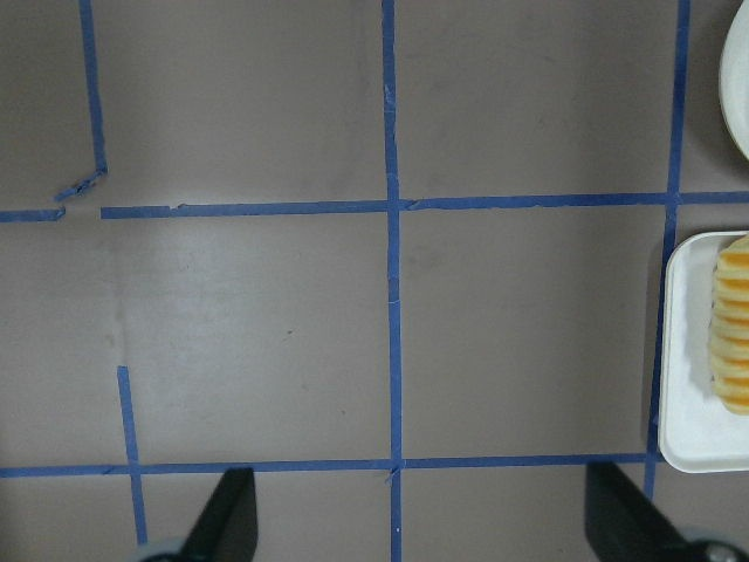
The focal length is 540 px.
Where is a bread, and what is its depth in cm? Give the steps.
Location: (729, 324)
Opposite edges: (729, 247), (729, 409)
Span in the image = 409 - 247 = 162 px
True span ≈ 14.4 cm
Depth = focal length * true span / span in the image = 540 * 14.4 / 162 = 48.0 cm
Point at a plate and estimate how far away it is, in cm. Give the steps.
Location: (703, 438)
Opposite edges: (703, 234), (703, 472)
Span in the image = 472 - 234 = 238 px
True span ≈ 22.4 cm
Depth = focal length * true span / span in the image = 540 * 22.4 / 238 = 50.8 cm
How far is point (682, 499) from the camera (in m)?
0.516
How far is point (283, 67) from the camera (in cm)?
44.4
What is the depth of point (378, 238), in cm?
47.0
